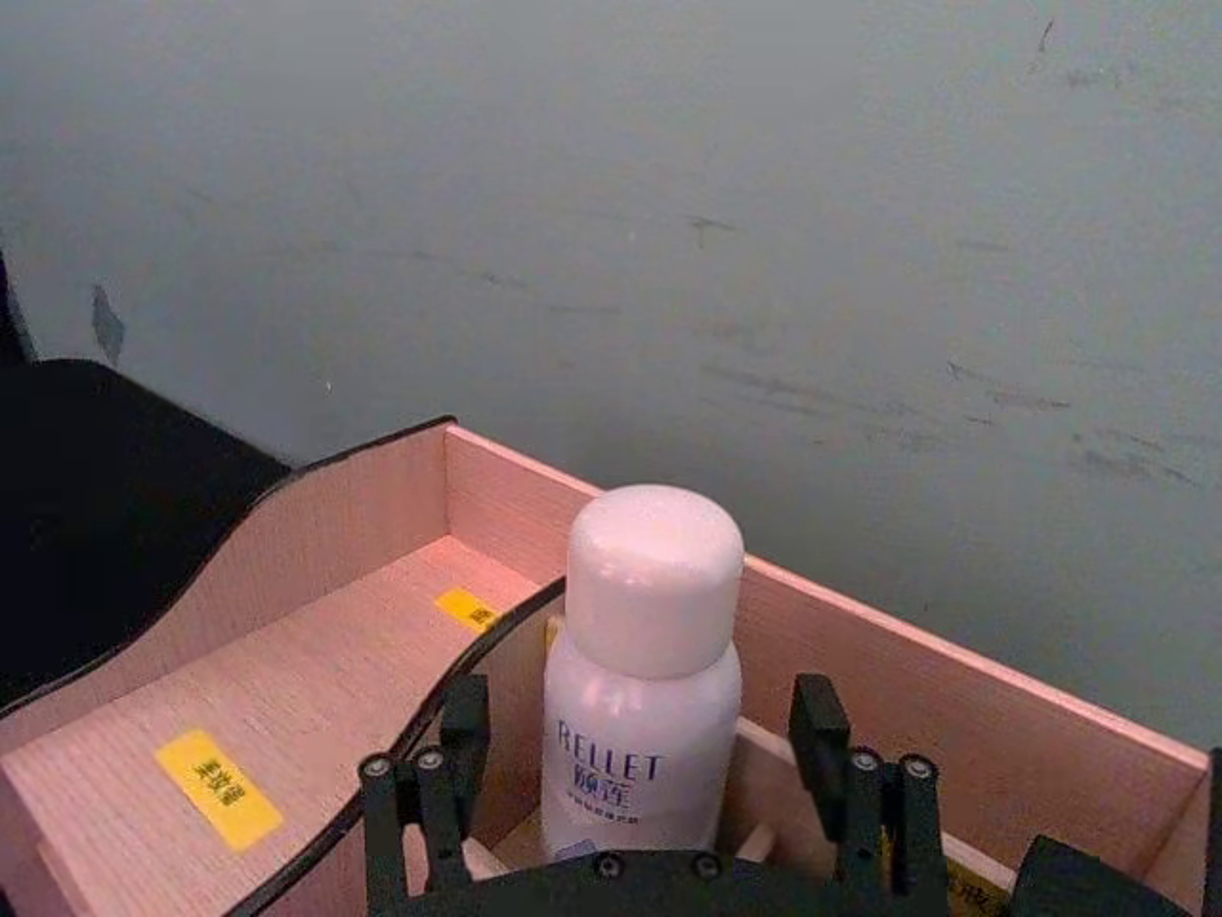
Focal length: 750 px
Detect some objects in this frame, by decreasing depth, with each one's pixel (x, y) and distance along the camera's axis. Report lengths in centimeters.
- black chair: [113, 495], 51.4 cm
- wooden shelf box: [327, 629], 27.8 cm
- white bottle: [642, 677], 14.7 cm

